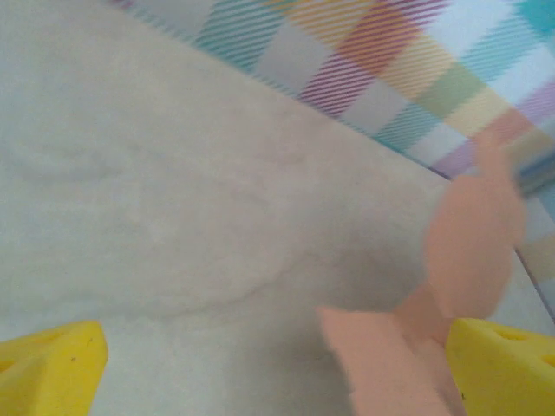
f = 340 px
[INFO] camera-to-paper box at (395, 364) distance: 22cm
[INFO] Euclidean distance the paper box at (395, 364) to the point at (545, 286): 70cm
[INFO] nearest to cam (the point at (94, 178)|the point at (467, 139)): The point at (94, 178)
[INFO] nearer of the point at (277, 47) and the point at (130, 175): The point at (130, 175)
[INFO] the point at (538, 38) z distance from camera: 50cm
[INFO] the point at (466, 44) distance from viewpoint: 50cm
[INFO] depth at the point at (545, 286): 71cm
